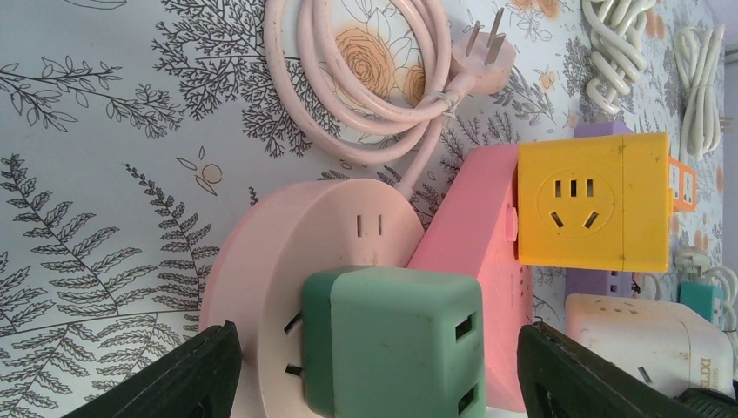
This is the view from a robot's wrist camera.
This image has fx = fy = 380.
**If the gripper always grabs whichever remaining object is closest to the camera, would it grab the green adapter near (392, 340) later than the pink power strip?
(1) yes
(2) no**
2

**Suppose a depth sensor's output is colored so far things are bright and near things are dark. Which of the pink power strip or the green adapter shows up darker?
(1) the pink power strip
(2) the green adapter**
2

